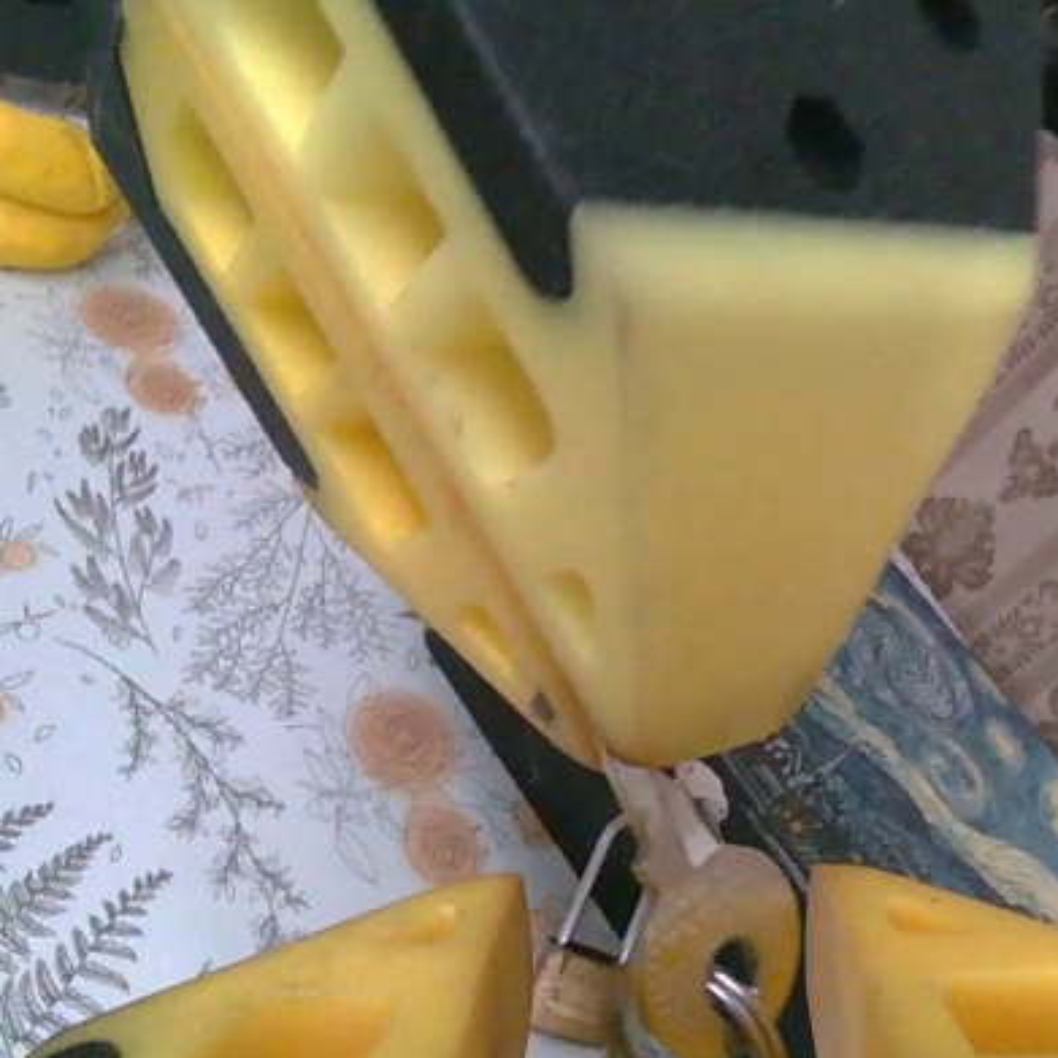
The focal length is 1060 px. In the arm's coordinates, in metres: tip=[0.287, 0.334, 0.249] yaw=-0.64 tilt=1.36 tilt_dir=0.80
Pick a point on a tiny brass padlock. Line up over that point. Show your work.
Tiny brass padlock: pixel (577, 989)
Spot straight below the gripper: below the picture
Offset right in the picture ≈ 0.100 m
Offset up in the picture ≈ 0.110 m
Picture right, in the arm's axes = (cos(yaw), sin(yaw)) = (cos(-0.64), sin(-0.64)) = (0.802, -0.597)
Picture up, in the arm's axes = (-sin(yaw), cos(yaw)) = (0.597, 0.802)
Move = offset right * picture right + offset up * picture up = 0.100 * (0.802, -0.597) + 0.110 * (0.597, 0.802) = (0.146, 0.029) m
Goal = tip + move = (0.287, 0.334) + (0.146, 0.029) = (0.433, 0.363) m
Distance to move = sqrt(0.146^2 + 0.029^2) = 0.149 m
Lined up to begin with (within 0.02 m)? 0.149 >= 0.02, so no
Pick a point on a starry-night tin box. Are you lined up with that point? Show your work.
Starry-night tin box: pixel (948, 777)
Spot straight below the gripper: below the picture
Offset right in the picture ≈ 0.212 m
Offset up in the picture ≈ 0.189 m
Picture right, in the arm's axes = (cos(yaw), sin(yaw)) = (cos(-0.64), sin(-0.64)) = (0.802, -0.597)
Picture up, in the arm's axes = (-sin(yaw), cos(yaw)) = (0.597, 0.802)
Move = offset right * picture right + offset up * picture up = 0.212 * (0.802, -0.597) + 0.189 * (0.597, 0.802) = (0.283, 0.025) m
Goal = tip + move = (0.287, 0.334) + (0.283, 0.025) = (0.570, 0.359) m
Distance to move = sqrt(0.283^2 + 0.025^2) = 0.284 m
Lined up (within 0.02 m)? 0.284 >= 0.02, so no
